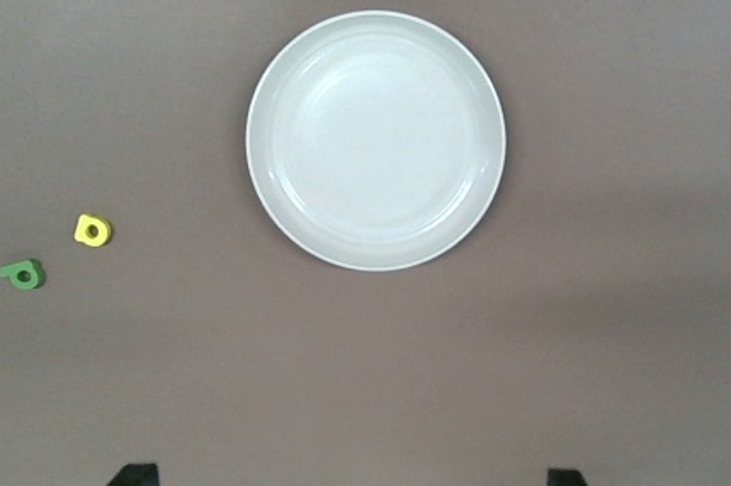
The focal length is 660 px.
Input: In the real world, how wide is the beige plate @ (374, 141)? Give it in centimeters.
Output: 19.9
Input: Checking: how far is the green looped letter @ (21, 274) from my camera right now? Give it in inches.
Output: 21.6
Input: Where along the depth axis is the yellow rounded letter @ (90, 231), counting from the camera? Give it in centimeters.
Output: 54.2
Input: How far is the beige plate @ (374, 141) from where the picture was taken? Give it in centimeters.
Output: 52.0
